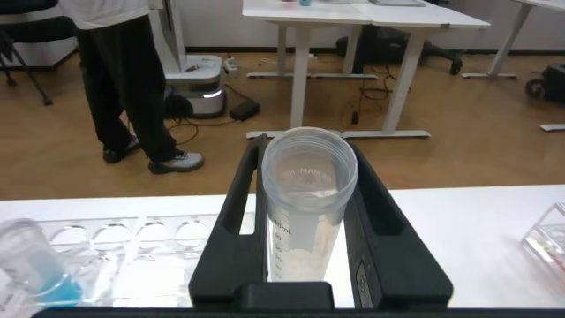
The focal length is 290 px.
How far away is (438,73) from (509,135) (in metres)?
1.06

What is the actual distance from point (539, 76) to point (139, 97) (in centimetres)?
363.6

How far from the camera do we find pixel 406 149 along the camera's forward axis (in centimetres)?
174.2

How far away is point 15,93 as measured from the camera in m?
2.09

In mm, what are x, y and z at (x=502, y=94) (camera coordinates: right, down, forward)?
(1955, -556, 2452)

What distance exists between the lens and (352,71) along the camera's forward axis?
2701mm

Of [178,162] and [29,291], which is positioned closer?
[29,291]

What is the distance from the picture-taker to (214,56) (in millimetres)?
2043

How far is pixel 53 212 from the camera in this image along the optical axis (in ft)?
1.17

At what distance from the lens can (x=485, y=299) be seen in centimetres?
29.5

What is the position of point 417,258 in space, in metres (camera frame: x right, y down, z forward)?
(0.045, 0.032, 0.091)

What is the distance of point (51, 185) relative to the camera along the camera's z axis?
1375mm

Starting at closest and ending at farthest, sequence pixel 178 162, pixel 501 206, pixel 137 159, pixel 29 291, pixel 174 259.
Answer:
pixel 29 291, pixel 174 259, pixel 501 206, pixel 178 162, pixel 137 159

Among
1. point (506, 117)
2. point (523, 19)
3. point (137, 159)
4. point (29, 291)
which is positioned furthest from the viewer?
point (523, 19)

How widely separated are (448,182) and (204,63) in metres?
1.66

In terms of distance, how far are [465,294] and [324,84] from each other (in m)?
2.31

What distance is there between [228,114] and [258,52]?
4.503 feet

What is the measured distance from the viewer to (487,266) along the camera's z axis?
0.33 metres

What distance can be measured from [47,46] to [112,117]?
5.774ft

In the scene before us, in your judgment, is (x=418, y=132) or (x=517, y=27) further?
(x=517, y=27)

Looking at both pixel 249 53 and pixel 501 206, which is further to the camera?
pixel 249 53

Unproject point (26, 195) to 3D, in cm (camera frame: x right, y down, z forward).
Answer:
(-117.1, 17.5, 131.3)

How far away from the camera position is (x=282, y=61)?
7.981 ft
